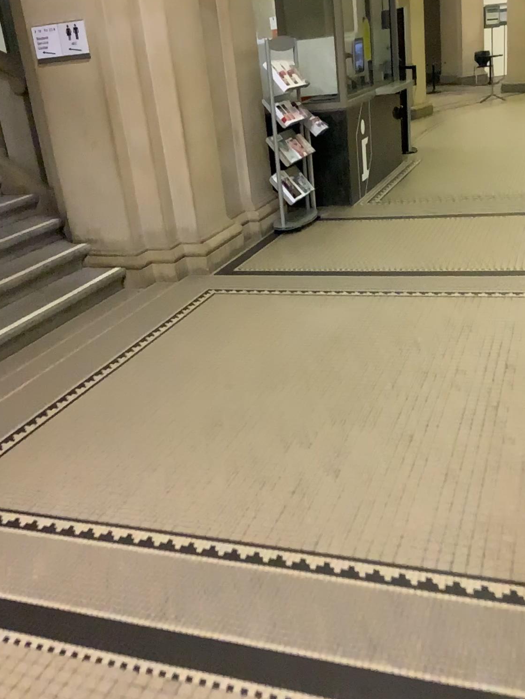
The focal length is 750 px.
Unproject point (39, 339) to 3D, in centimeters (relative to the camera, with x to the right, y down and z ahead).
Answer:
(-135, -6, 456)

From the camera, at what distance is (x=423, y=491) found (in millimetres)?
2674

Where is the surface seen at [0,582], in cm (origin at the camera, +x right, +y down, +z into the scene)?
(-85, 76, 250)

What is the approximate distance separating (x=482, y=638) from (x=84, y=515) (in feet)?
4.83

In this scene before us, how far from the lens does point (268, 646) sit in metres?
2.07

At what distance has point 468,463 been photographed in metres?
2.80

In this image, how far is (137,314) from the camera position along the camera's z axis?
15.8ft

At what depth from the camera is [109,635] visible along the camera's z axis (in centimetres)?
219

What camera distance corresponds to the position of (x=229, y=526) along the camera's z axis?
2625 mm

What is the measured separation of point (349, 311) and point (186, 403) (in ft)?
4.47

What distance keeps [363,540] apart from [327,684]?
60 cm

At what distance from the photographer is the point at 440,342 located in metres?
3.90

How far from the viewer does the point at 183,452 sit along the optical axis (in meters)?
3.14

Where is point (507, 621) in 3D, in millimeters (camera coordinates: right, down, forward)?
(673, 746, 2056)

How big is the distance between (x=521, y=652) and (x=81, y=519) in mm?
1572

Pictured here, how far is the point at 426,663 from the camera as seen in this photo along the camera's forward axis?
1953 mm

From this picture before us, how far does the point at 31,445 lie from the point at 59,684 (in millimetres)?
1465

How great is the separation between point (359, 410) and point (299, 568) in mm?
1070
